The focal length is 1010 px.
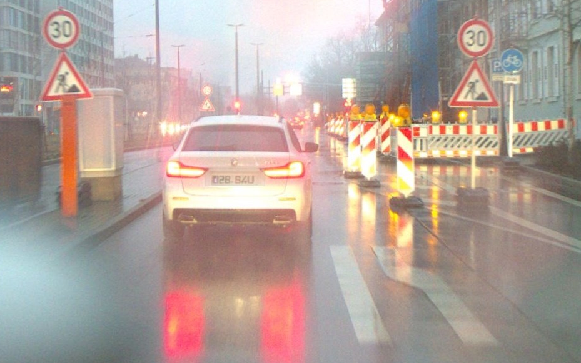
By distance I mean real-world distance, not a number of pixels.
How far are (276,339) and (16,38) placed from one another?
7.07 meters

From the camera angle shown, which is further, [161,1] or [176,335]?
[161,1]

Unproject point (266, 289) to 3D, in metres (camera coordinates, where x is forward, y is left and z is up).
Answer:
(11.08, 0.27, -1.12)

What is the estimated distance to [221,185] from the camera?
36.7 ft

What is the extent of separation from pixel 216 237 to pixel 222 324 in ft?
2.93

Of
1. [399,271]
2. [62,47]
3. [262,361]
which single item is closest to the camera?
[262,361]

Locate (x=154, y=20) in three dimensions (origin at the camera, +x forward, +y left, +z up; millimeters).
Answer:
(15803, 2145, 2408)

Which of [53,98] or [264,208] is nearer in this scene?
[264,208]

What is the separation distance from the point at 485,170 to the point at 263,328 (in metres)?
19.7

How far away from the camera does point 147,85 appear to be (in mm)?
15895

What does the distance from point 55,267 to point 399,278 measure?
8.64 m

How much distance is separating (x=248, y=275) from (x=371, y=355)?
20.3 feet

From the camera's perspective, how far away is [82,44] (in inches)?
619

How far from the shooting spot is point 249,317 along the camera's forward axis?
11113 mm

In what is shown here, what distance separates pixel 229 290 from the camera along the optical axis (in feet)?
36.5

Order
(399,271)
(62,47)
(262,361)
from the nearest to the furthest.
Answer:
(262,361)
(62,47)
(399,271)

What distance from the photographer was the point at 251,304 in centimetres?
1112

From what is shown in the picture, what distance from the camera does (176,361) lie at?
1096cm

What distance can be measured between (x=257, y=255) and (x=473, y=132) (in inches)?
769

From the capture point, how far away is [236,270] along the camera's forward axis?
11124mm

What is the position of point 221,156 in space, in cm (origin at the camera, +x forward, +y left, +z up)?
(1115, 76, 26)

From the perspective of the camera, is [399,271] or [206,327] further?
[399,271]

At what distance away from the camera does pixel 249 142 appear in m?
11.2
